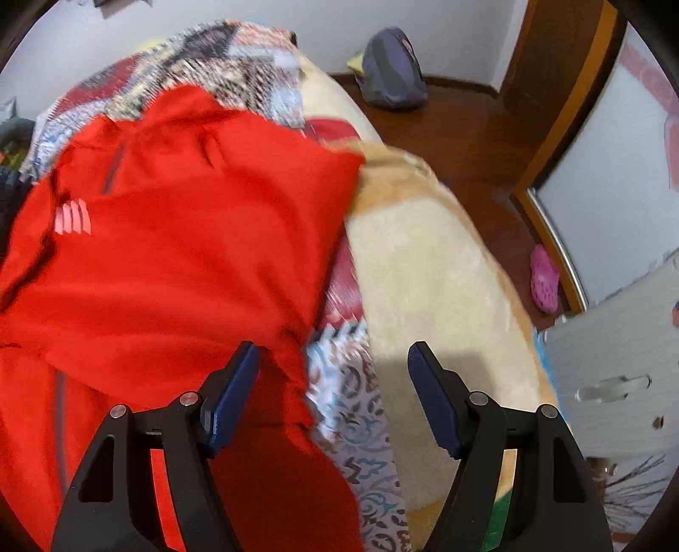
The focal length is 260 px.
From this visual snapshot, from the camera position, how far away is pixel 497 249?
71.7cm

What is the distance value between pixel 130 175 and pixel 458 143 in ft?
3.84

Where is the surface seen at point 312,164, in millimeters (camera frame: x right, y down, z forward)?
(-13, -78, 164)

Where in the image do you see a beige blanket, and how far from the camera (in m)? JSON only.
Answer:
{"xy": [424, 263], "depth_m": 0.156}

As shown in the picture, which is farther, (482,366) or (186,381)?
(482,366)

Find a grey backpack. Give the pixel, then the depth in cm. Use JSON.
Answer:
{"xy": [392, 70], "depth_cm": 88.1}

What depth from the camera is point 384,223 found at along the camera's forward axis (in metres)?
0.17

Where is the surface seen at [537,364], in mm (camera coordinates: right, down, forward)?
(155, 63, 145)

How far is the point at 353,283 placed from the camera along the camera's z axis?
15.0 cm

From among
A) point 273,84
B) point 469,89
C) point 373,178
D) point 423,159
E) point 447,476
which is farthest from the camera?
point 469,89

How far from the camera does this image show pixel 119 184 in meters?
0.17

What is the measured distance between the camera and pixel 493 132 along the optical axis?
99.8 cm

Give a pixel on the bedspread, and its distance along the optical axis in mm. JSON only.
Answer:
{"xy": [352, 407], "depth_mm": 123}

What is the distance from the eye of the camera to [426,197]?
0.19m

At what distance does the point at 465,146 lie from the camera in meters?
0.92

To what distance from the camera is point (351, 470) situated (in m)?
0.11

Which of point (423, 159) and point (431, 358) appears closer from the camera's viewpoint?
point (431, 358)

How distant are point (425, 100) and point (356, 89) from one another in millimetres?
366

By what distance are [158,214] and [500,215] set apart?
97.3 cm

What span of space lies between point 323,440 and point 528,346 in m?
0.16

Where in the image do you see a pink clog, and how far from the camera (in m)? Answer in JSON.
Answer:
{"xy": [542, 278], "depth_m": 0.628}
